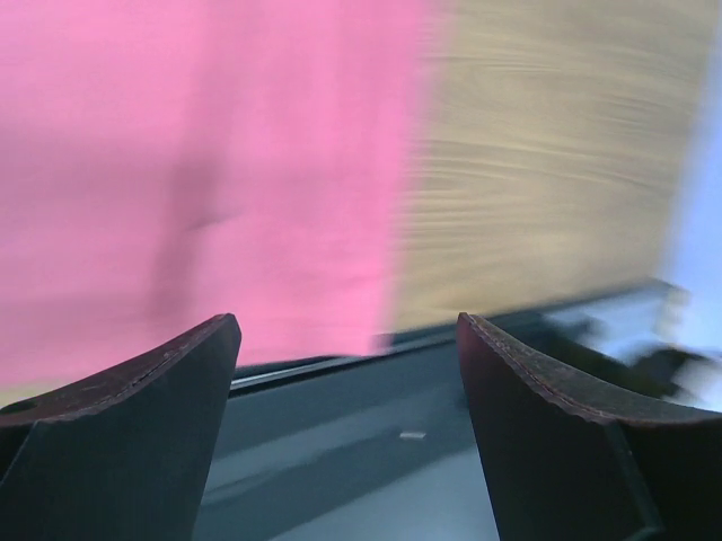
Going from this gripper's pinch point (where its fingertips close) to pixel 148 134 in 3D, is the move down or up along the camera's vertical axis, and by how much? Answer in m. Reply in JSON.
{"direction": "up", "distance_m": 0.082}

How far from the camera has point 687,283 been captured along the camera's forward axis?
2.029 ft

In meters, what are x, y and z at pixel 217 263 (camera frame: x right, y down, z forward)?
(-0.079, -0.007, 0.237)

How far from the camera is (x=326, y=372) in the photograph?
30.2 cm

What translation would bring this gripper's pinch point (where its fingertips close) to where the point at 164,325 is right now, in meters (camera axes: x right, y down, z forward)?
(-0.099, 0.009, 0.082)

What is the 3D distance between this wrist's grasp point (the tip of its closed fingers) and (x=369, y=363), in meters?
0.18

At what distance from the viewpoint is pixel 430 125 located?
290mm

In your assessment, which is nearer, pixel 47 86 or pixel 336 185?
pixel 47 86

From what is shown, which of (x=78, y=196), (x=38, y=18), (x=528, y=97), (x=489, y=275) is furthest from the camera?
(x=489, y=275)

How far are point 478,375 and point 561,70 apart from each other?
1.032ft

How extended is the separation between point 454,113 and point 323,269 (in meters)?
0.14

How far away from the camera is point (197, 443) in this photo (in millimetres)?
118

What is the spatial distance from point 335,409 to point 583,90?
32.9 cm

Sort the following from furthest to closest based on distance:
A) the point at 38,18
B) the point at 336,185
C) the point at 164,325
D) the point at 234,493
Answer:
the point at 234,493 → the point at 336,185 → the point at 164,325 → the point at 38,18

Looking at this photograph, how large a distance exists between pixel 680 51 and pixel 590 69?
151 mm

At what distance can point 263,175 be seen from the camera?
0.24 m

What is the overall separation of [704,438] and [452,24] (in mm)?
292

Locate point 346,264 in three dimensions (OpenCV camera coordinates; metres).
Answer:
(-0.011, -0.008, 0.285)

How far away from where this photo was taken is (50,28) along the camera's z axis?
6.79 inches

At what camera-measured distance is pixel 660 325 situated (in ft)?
1.98

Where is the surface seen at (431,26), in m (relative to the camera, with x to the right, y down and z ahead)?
(0.041, -0.153, 0.268)

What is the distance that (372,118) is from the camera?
0.27 meters

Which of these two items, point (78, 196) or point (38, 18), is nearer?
point (38, 18)

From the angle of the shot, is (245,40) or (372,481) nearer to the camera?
(245,40)

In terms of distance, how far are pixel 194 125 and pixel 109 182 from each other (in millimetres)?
47

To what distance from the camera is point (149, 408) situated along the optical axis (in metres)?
0.09

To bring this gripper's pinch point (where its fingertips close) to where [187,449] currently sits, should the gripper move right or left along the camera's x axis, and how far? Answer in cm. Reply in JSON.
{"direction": "left", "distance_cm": 3.9}
